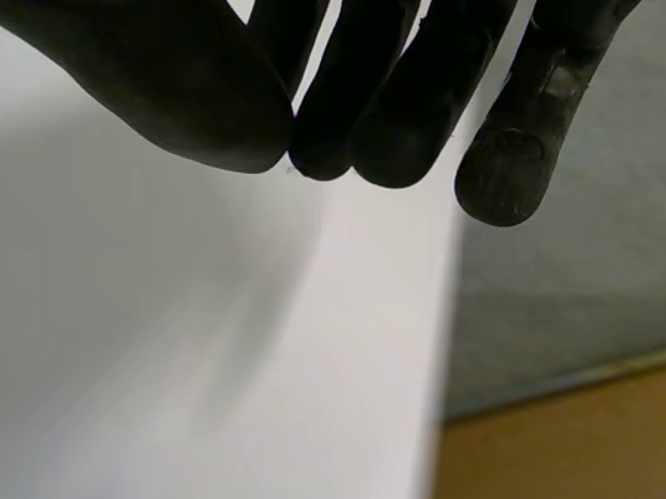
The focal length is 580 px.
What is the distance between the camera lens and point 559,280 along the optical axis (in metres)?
0.82

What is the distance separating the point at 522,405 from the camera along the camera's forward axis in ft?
3.23

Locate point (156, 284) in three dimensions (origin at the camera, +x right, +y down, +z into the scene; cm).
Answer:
(-6.4, 1.3, 20.9)

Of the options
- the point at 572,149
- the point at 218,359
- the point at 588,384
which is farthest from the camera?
the point at 588,384

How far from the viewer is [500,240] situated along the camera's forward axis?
2.622ft

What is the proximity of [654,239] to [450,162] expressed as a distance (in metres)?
0.46

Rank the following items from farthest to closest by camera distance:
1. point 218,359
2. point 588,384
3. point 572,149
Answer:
1. point 588,384
2. point 572,149
3. point 218,359

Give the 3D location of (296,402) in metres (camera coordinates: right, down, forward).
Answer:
(-0.015, 0.064, 0.246)

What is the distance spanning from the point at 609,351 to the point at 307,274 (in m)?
0.77

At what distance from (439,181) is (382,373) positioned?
0.483 ft

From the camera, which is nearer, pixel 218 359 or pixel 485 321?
pixel 218 359

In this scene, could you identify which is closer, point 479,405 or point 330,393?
point 330,393

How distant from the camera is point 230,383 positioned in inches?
8.80

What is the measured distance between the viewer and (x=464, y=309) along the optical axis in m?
0.90

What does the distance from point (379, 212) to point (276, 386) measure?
119 mm

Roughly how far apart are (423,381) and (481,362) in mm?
701

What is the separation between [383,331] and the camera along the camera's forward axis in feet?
0.98

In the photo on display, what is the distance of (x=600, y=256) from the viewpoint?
77.4 centimetres

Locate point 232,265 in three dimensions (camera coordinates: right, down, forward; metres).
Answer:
(-0.041, 0.006, 0.236)

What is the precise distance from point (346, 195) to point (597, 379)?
789 mm

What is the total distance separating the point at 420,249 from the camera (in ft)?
1.11

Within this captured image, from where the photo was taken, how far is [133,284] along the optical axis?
7.95 inches

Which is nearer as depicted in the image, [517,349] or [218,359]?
[218,359]
